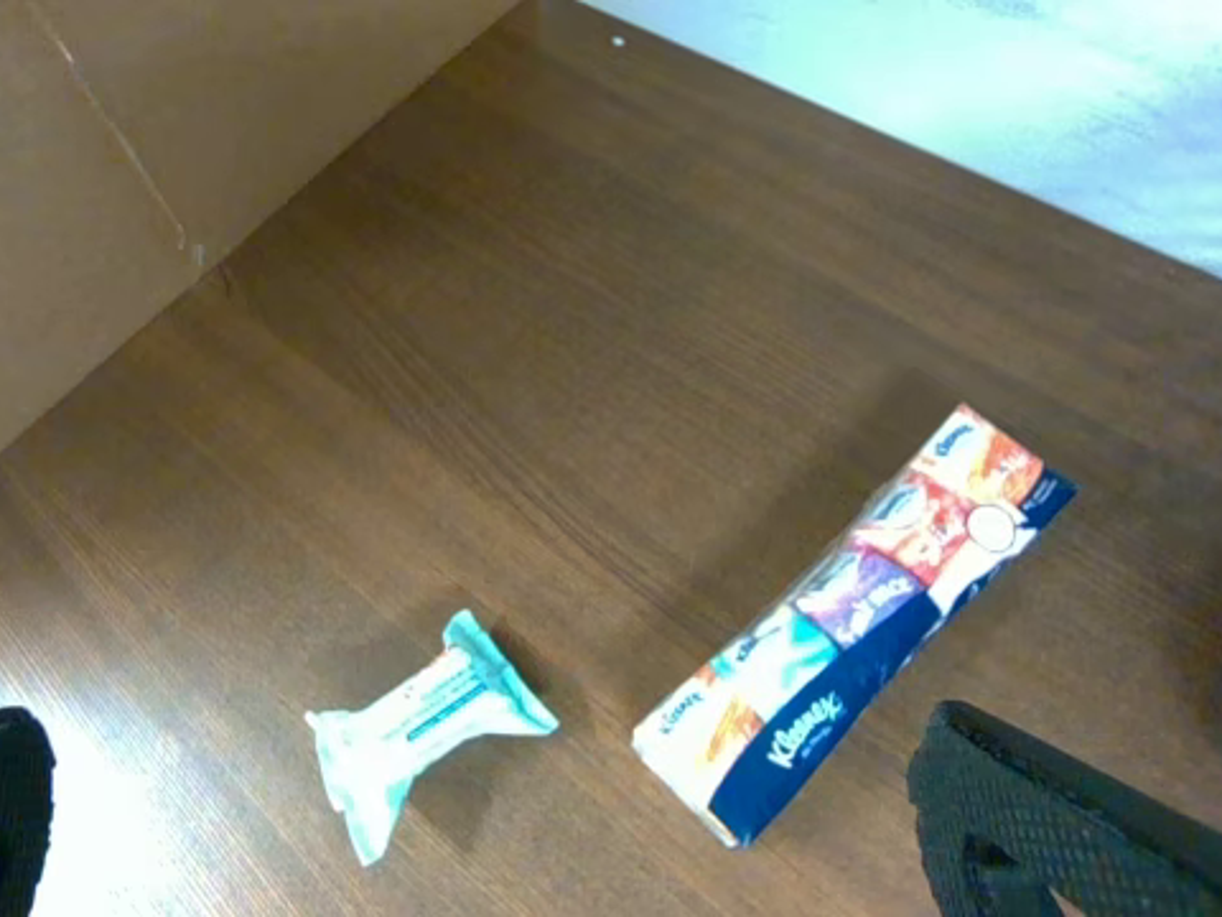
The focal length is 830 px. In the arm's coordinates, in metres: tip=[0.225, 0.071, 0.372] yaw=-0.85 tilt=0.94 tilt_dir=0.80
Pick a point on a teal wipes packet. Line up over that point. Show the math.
Teal wipes packet: at (431, 727)
Spot straight below the gripper: (584, 856)
Offset right in the image ≈ -0.077 m
Offset up in the image ≈ 0.060 m
Image right, in the arm's axes = (cos(yaw), sin(yaw)) = (cos(-0.85), sin(-0.85)) = (0.660, -0.751)
Image up, in the arm's axes = (-sin(yaw), cos(yaw)) = (0.751, 0.660)
Move = offset right · image right + offset up · image up = -0.077 · (0.660, -0.751) + 0.060 · (0.751, 0.660) = (-0.006, 0.097) m
New position = tip + move = (0.225, 0.071) + (-0.006, 0.097) = (0.219, 0.168) m
Distance to move = √((-0.006)² + 0.097²) = 0.097 m
Already lined up (within 0.02 m)? 0.097 ≥ 0.02, so no
